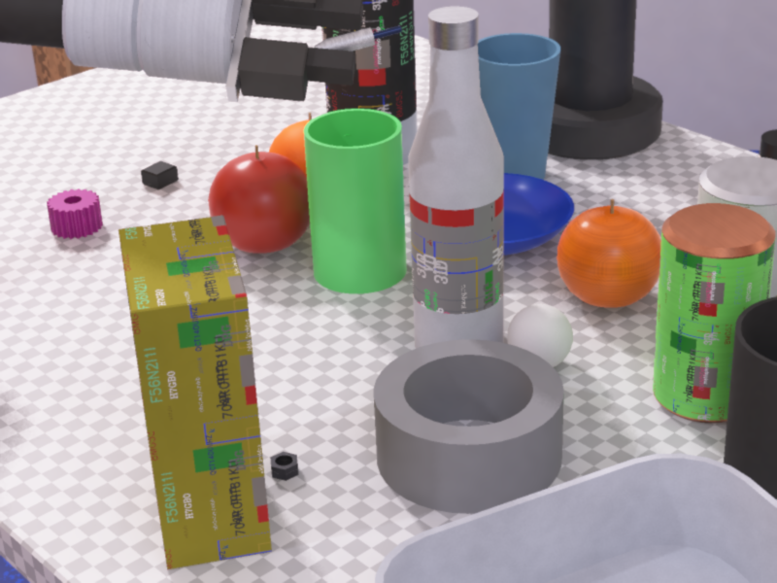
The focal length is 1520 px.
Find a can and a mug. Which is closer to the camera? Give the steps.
Can: at (706, 303), depth ≈ 88.7 cm
Mug: at (355, 200), depth ≈ 105.0 cm
Comparison: 88.7 < 105.0
Closer: can
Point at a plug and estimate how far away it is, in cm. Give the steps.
Pixel: (356, 39)
Endpoints: (325, 48), (401, 28)
Size in the image = sqrt((401 - 325)^2 + (48 - 28)^2) = 79 px
True size ≈ 4.7 cm
Depth = focal length * true size / size in the image = 1520 * 4.7 / 79 = 90.4 cm
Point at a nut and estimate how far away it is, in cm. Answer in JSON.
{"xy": [284, 465], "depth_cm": 89.5}
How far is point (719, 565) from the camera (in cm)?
81.1
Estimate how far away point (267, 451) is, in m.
0.923
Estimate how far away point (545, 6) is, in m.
3.315
